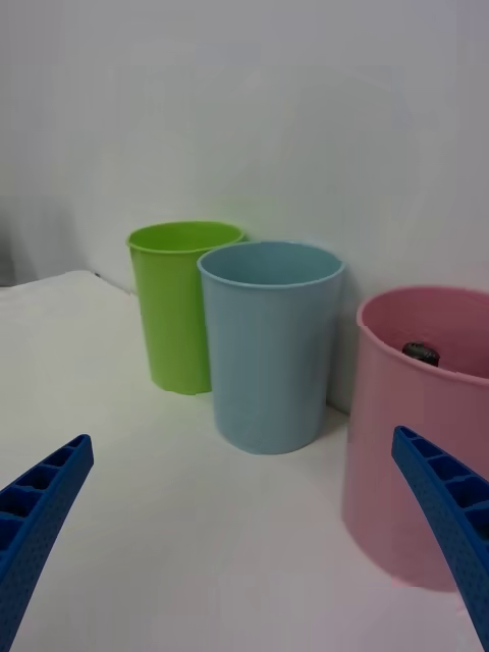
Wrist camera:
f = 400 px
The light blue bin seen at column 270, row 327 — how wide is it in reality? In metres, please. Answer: about 0.142 metres
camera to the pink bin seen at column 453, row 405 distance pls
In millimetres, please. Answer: about 258 millimetres
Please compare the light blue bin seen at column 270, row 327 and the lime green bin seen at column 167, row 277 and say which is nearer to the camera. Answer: the light blue bin
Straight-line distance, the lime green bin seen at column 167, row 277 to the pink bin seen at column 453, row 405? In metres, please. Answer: about 0.357 metres
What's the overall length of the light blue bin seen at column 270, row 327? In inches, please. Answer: about 10.4 inches
